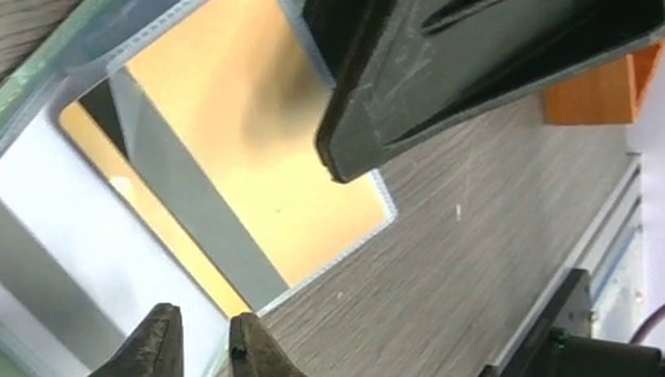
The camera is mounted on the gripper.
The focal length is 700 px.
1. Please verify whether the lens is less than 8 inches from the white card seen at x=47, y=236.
yes
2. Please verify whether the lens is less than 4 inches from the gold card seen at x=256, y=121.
no
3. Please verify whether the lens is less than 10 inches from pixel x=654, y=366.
no
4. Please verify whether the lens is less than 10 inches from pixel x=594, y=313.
no
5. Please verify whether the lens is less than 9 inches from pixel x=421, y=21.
yes
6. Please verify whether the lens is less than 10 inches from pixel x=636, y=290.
no
